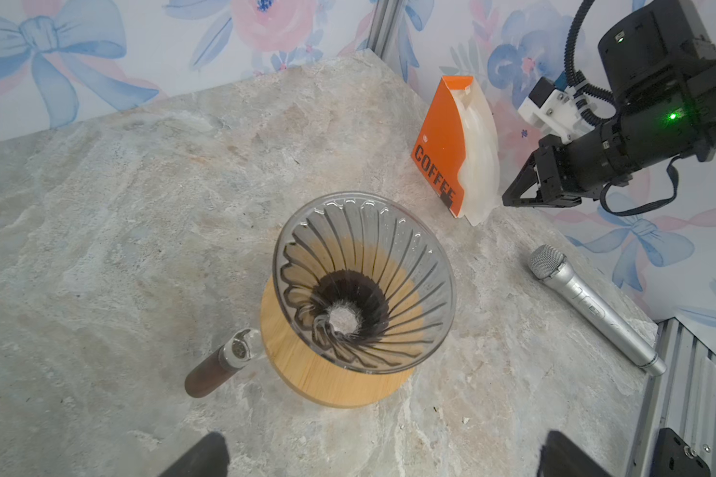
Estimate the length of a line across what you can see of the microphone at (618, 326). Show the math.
Real span: about 23.8 cm
Opposite edges: (534, 251), (665, 369)
Span in pixels = sqrt((665 - 534)^2 + (369 - 251)^2) = 176 px
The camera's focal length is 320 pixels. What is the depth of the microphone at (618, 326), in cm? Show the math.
Depth = focal length * real span / span in pixels = 320 * 23.8 / 176 = 43.3 cm
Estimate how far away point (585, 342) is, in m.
0.465
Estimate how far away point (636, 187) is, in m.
0.505
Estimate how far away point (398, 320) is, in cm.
22.2
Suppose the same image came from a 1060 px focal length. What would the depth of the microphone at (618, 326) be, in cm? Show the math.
Depth = focal length * real span / span in pixels = 1060 * 23.8 / 176 = 143.3 cm
